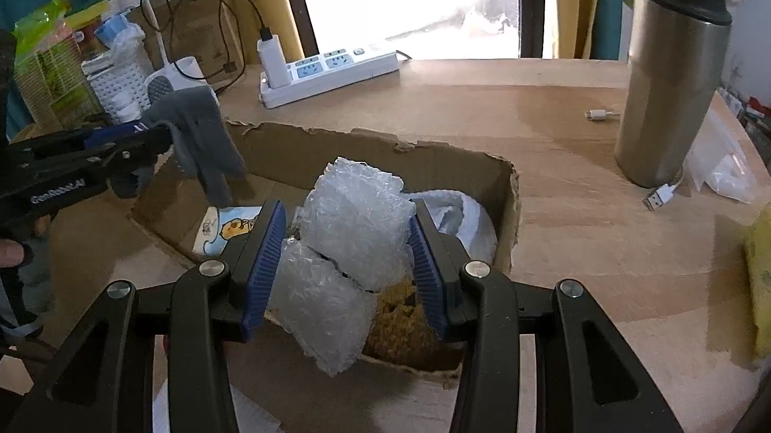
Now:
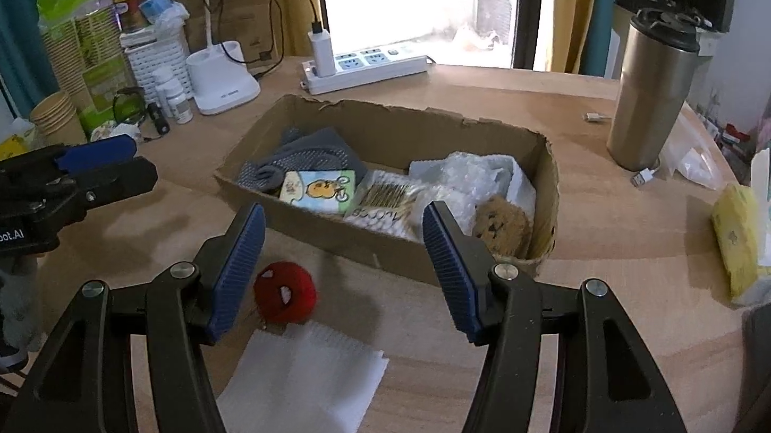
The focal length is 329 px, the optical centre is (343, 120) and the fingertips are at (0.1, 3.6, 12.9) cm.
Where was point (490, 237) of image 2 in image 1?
[404, 314]
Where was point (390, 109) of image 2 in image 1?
[311, 132]
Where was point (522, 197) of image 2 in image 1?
[477, 244]
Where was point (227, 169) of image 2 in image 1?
[145, 207]
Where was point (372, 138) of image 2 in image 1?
[301, 165]
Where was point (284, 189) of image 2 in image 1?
[200, 228]
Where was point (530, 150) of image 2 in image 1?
[493, 181]
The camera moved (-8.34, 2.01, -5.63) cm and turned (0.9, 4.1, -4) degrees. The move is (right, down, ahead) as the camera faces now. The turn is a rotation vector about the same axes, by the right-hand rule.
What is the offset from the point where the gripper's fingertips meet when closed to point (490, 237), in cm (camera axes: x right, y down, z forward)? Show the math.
Match in image 1: (404, 314)
Lens distortion: too large to triangulate
Estimated depth ≈ 19.4 cm
Right of the camera ≈ 9.9 cm
Down from the camera ≈ 7.8 cm
Offset = (right, down, depth) − fingertips = (9.9, 7.8, 19.4) − (0.1, 3.6, 12.9) = (9.8, 4.2, 6.5) cm
Between the fingers? no
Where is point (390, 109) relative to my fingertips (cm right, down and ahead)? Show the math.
Match in image 1: (311, 132)
Lens distortion: small
Corrected for the turn = (311, 132) rotated by (-0.9, -4.1, 4) degrees = (286, 134)
Parallax in x = 286 − 390 = -104 px
Pixels from centre = 286 − 343 = -57 px
Depth = (focal length × move right − pixels from centre × move ahead) ÷ parallax = (329 × (-8.34) − (-57) × (-5.63)) ÷ (-104) = (-2743.86 − 320.91) ÷ (-104) = -3064.77 ÷ (-104) = 29.5 cm
Right of the camera = (x − centre x) × depth ÷ focal length = (390 − 343) × 29.5 ÷ 329 = 4.2 cm
Down from the camera = (y − centre y) × depth ÷ focal length = (109 − 120) × 29.5 ÷ 329 = -1.0 cm
Offset = (right, down, depth) − fingertips = (4.2, -1.0, 29.5) − (0.1, 3.6, 12.9) = (4.1, -4.6, 16.6) cm
Between the fingers? no
